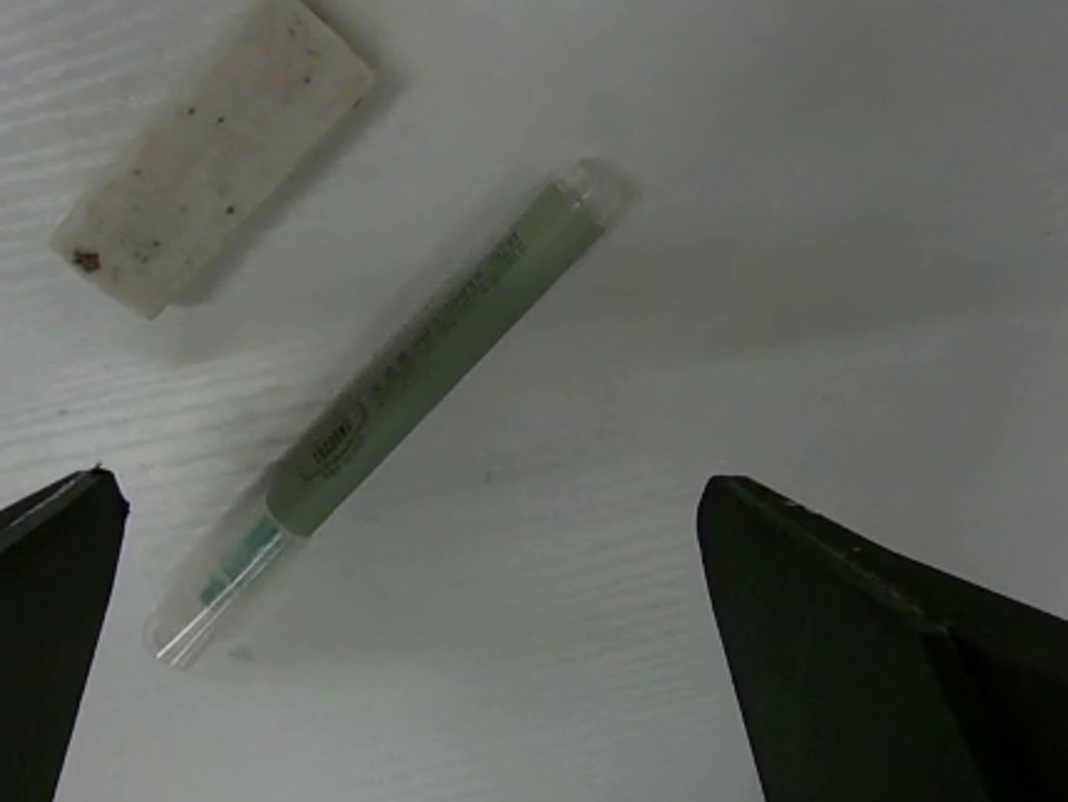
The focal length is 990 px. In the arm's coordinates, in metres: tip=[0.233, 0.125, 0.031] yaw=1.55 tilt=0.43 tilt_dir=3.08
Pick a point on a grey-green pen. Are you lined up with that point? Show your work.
Grey-green pen: pixel (421, 364)
Spot straight below the gripper: (404, 429)
Gap right in the picture ≈ 0.004 m
Gap up in the picture ≈ 0.012 m
Picture right, in the arm's axes = (cos(yaw), sin(yaw)) = (cos(1.55), sin(1.55)) = (0.021, 1.000)
Picture up, in the arm's axes = (-sin(yaw), cos(yaw)) = (-1.000, 0.021)
Move = gap right * picture right + gap up * picture up = 0.004 * (0.021, 1.000) + 0.012 * (-1.000, 0.021) = (-0.012, 0.004) m
Goal = tip + move = (0.233, 0.125) + (-0.012, 0.004) = (0.221, 0.129) m
Distance to move = sqrt((-0.012)^2 + 0.004^2) = 0.013 m
Lined up (within 0.02 m)? 0.013 < 0.02, so yes
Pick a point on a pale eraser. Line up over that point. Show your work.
Pale eraser: pixel (282, 78)
Spot straight below the gripper: (404, 429)
Gap right in the picture ≈ -0.016 m
Gap up in the picture ≈ 0.060 m
Picture right, in the arm's axes = (cos(yaw), sin(yaw)) = (cos(1.55), sin(1.55)) = (0.021, 1.000)
Picture up, in the arm's axes = (-sin(yaw), cos(yaw)) = (-1.000, 0.021)
Move = gap right * picture right + gap up * picture up = -0.016 * (0.021, 1.000) + 0.060 * (-1.000, 0.021) = (-0.060, -0.015) m
Goal = tip + move = (0.233, 0.125) + (-0.060, -0.015) = (0.173, 0.110) m
Distance to move = sqrt((-0.060)^2 + (-0.015)^2) = 0.062 m
Lined up to begin with (within 0.02 m)? 0.062 >= 0.02, so no
